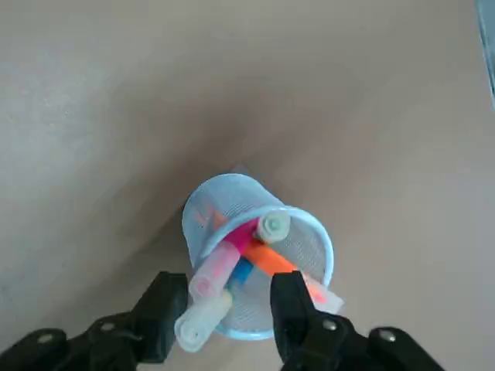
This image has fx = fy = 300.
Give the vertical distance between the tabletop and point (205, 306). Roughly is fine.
12 centimetres
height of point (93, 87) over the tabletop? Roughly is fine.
0 centimetres
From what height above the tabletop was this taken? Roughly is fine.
24 centimetres
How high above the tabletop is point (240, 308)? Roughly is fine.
8 centimetres
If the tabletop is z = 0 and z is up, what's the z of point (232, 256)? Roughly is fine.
9 centimetres
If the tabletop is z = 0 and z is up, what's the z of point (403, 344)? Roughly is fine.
19 centimetres
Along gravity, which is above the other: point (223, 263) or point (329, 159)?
point (223, 263)
